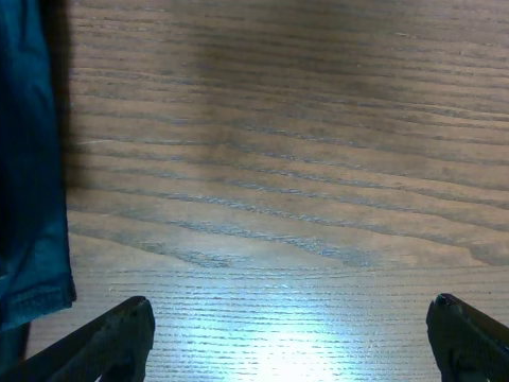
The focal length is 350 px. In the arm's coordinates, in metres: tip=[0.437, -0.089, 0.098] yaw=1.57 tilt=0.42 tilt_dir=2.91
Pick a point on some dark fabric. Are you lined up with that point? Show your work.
Dark fabric: pixel (10, 265)
Going straight down, the gripper lands at: (271, 241)
Error right in the picture ≈ -0.125 m
Error up in the picture ≈ -0.005 m
Picture right, in the arm's axes = (cos(yaw), sin(yaw)) = (cos(1.57), sin(1.57)) = (0.001, 1.000)
Picture up, in the arm's axes = (-sin(yaw), cos(yaw)) = (-1.000, 0.001)
Move = error right × picture right + error up × picture up = -0.125 × (0.001, 1.000) + (-0.005) × (-1.000, 0.001) = (0.005, -0.125) m
Goal = tip + move = (0.437, -0.089) + (0.005, -0.125) = (0.442, -0.214) m
Distance to move = √(0.005² + (-0.125)²) = 0.125 m
Lined up (within 0.02 m)? 0.125 ≥ 0.02, so no
